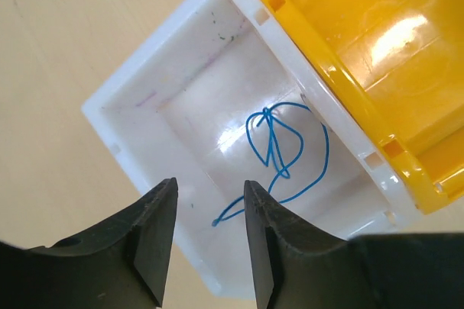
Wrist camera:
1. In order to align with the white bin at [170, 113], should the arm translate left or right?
left
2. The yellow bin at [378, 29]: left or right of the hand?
right
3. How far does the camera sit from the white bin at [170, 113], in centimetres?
25.1 centimeters
